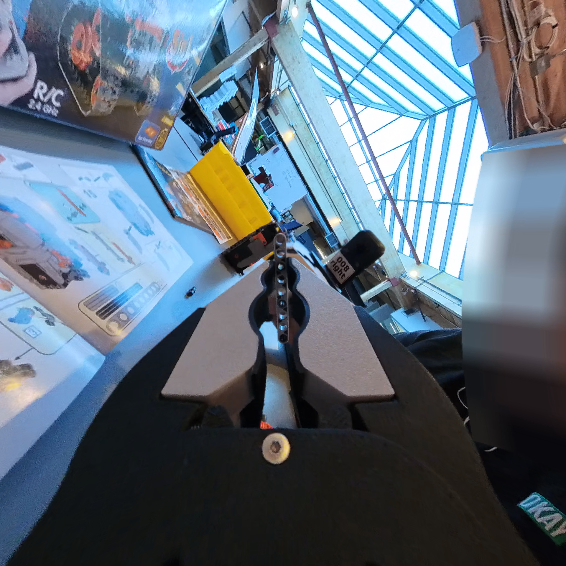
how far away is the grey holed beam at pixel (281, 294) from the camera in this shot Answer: 14.7 centimeters
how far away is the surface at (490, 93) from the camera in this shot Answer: 202.9 centimeters
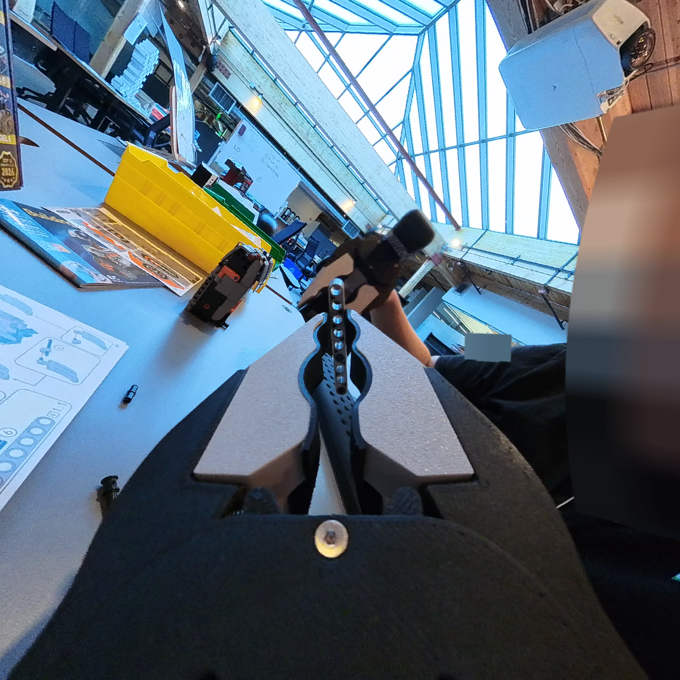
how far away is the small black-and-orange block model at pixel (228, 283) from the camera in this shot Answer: 36.2 centimeters
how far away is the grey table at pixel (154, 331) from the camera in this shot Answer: 29.0 centimeters
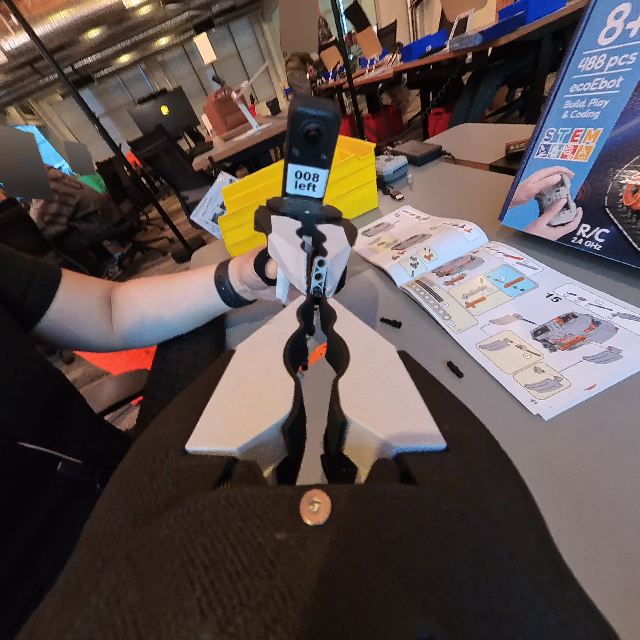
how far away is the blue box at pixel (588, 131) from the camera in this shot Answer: 22.6 centimeters
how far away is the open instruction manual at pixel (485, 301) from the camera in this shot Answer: 26.1 centimeters
